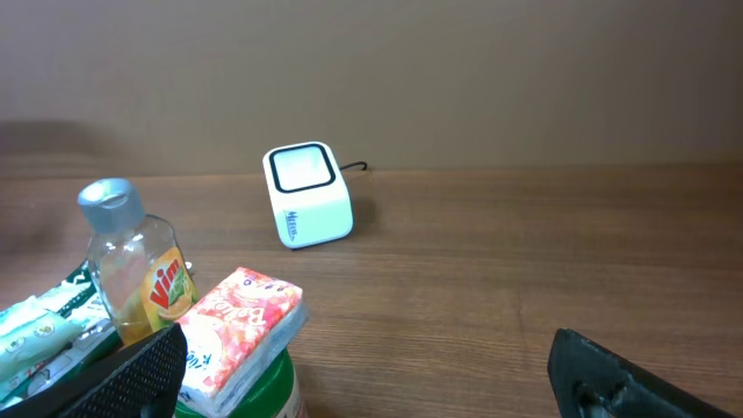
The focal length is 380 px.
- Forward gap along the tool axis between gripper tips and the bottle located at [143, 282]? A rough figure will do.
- 5 in
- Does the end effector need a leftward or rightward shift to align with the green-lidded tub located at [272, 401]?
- Left
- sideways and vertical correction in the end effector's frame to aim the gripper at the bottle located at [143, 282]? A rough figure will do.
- Left by 6 in, then down by 3 in
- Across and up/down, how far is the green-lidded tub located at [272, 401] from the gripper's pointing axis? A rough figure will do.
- Left by 2 in, then down by 4 in
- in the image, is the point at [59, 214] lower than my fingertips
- No
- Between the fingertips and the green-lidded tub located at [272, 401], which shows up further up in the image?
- The fingertips
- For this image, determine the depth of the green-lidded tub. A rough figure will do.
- 8 in
